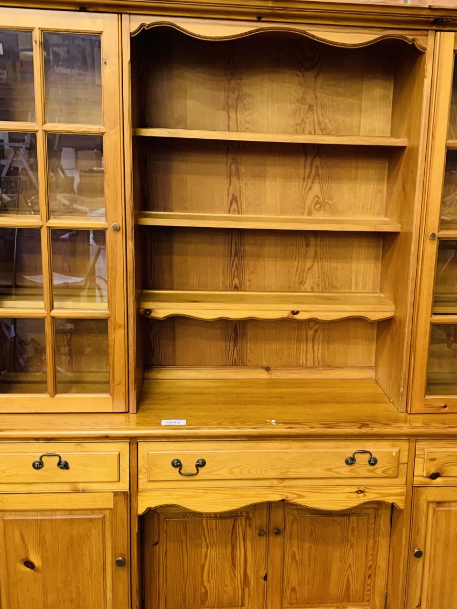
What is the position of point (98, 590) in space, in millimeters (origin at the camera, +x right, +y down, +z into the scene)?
(-399, 882, 2144)

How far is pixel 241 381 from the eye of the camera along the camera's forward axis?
2463 mm

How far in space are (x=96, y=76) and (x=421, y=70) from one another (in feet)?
3.05

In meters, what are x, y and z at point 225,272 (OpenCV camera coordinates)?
(-0.01, -0.11, 2.46)

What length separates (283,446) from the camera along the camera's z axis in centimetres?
209

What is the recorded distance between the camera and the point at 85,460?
6.80ft

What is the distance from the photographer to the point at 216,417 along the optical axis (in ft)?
6.99

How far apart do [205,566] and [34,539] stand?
56 centimetres

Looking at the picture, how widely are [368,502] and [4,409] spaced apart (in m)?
1.18

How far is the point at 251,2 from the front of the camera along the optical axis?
76.3 inches

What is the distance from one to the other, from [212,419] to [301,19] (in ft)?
3.87

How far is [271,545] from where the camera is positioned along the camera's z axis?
7.47 feet

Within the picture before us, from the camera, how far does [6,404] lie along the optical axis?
2.12 m

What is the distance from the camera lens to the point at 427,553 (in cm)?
215

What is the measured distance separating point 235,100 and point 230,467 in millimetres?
1203

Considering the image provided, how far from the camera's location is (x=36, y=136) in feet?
6.65

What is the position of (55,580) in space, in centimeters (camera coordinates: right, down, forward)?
(-53, 84, 213)

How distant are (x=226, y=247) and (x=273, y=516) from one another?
0.93 meters
